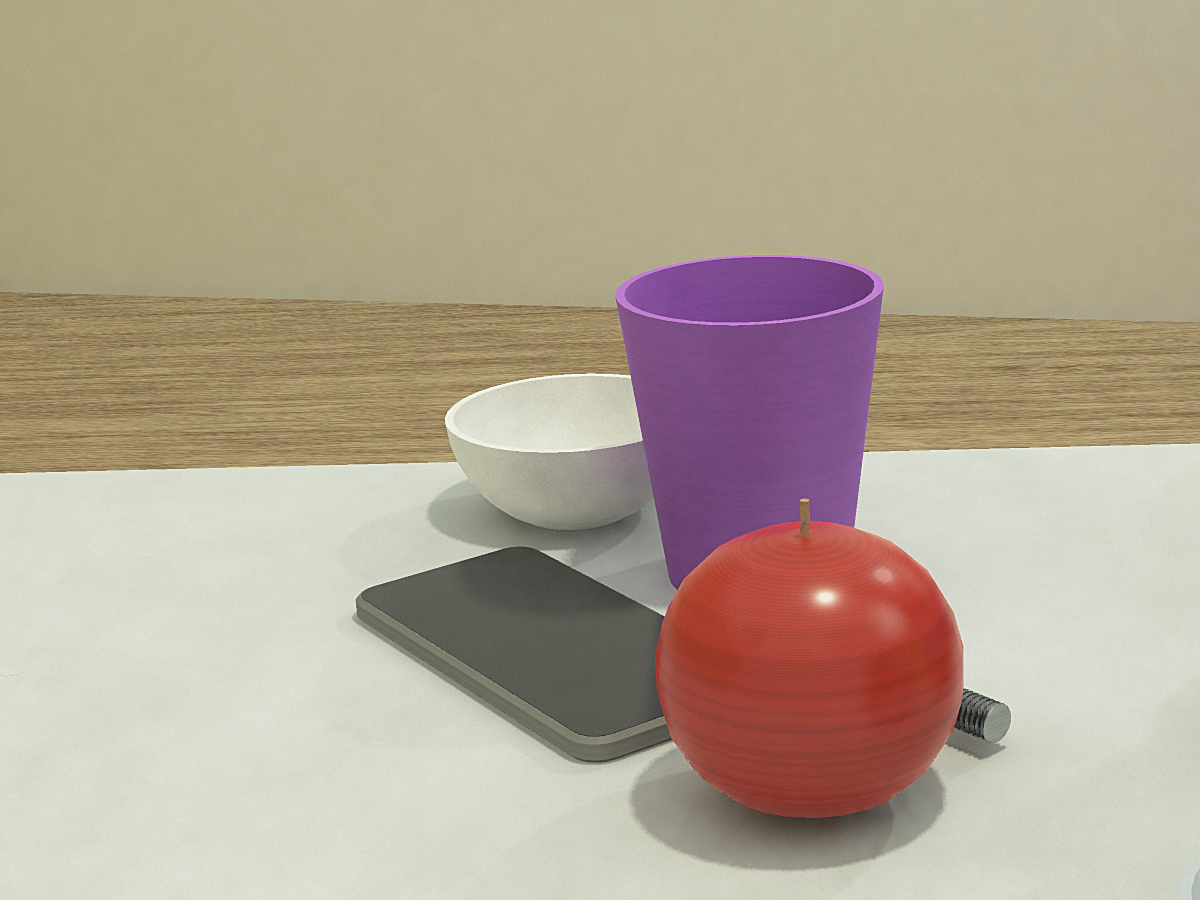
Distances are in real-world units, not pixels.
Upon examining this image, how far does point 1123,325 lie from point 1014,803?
283.8 centimetres

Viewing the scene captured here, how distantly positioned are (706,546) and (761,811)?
15.7 cm

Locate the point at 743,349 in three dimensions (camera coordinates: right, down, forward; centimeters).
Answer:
(4.5, -3.1, 70.0)

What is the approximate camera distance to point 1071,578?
0.750 meters

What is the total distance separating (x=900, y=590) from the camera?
1.895 ft

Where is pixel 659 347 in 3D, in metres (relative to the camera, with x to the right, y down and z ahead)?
(0.019, -0.033, 0.713)

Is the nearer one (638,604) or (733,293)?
(638,604)

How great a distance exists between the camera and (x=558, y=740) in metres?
0.648

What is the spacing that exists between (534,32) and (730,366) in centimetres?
285.7

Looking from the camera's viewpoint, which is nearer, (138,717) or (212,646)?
(138,717)

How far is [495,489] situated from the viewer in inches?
31.55

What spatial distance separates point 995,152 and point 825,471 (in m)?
2.708

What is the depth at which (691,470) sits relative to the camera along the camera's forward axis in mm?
726

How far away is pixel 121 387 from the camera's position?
332.9 centimetres

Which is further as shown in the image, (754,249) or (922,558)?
(754,249)

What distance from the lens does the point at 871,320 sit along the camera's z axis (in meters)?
0.720

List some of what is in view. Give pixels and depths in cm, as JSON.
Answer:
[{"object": "bowl", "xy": [555, 424], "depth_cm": 86.6}]

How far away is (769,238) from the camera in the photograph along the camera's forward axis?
3489 mm
